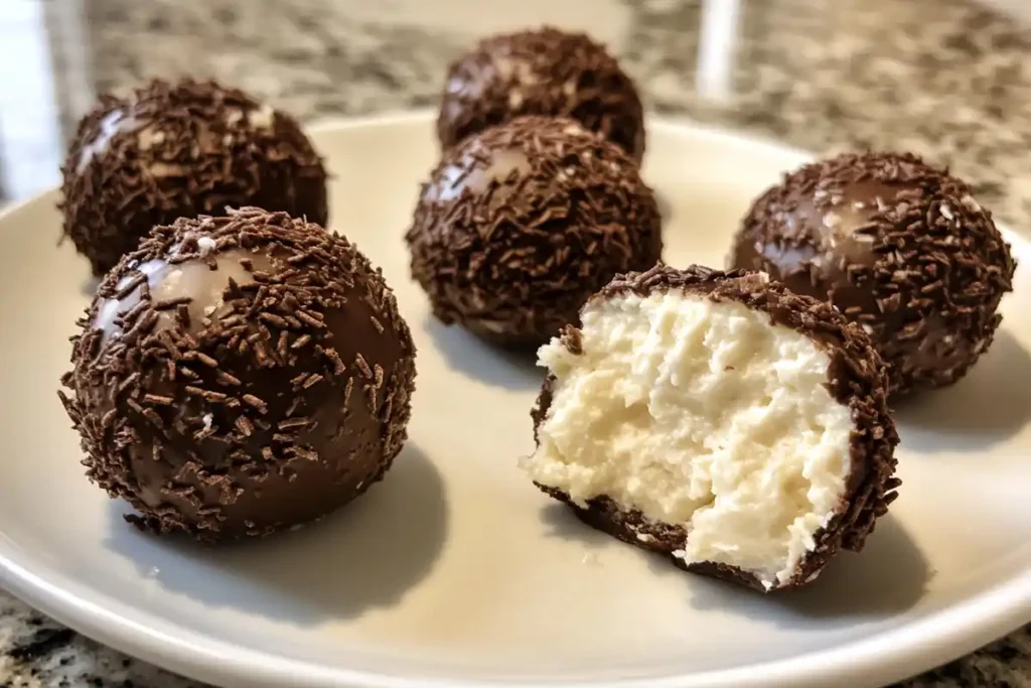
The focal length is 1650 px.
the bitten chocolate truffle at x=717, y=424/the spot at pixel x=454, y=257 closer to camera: The bitten chocolate truffle at x=717, y=424
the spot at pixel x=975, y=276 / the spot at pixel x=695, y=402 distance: 4cm
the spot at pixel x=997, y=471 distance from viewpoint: 17cm
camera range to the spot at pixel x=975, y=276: 17cm
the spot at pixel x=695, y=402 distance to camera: 16cm
